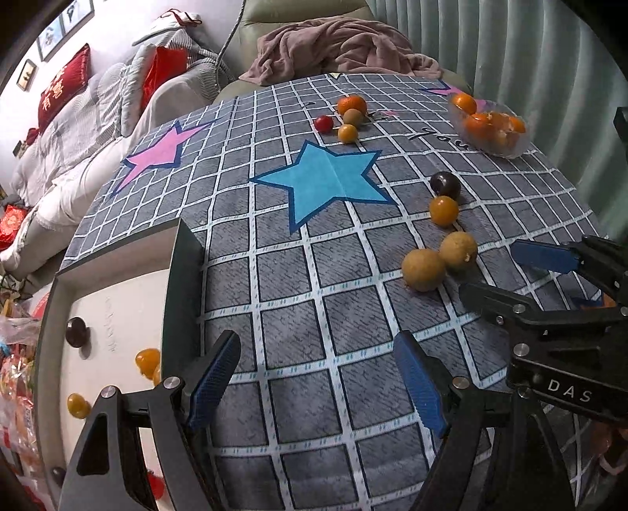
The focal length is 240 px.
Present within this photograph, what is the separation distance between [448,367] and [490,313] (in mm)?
38

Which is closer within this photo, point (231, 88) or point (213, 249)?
point (213, 249)

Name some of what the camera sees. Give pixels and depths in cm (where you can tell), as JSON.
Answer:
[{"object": "tray", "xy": [185, 267], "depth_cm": 14.9}, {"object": "pinkish blanket", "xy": [345, 47]}, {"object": "dark fruit", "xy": [75, 333]}]

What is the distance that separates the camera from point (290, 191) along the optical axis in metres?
0.203

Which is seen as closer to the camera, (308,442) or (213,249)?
(308,442)

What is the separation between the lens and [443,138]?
23.8cm

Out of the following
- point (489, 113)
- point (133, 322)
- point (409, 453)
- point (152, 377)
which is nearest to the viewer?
point (409, 453)

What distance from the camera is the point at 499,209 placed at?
0.169 meters

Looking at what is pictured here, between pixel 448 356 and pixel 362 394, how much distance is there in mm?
54

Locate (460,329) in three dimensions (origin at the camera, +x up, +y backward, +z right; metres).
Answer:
(-0.036, -0.124, 0.086)

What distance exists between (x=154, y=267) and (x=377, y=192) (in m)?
0.198

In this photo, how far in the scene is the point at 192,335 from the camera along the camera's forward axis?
0.136 meters

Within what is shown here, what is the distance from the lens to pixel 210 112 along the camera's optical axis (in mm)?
382

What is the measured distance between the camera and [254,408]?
113 millimetres

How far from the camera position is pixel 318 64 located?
0.641 metres

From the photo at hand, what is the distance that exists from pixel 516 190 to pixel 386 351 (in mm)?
224

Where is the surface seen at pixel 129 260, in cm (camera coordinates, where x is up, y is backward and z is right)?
(0.8, -16.5, -16.4)

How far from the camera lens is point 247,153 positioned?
25.2cm
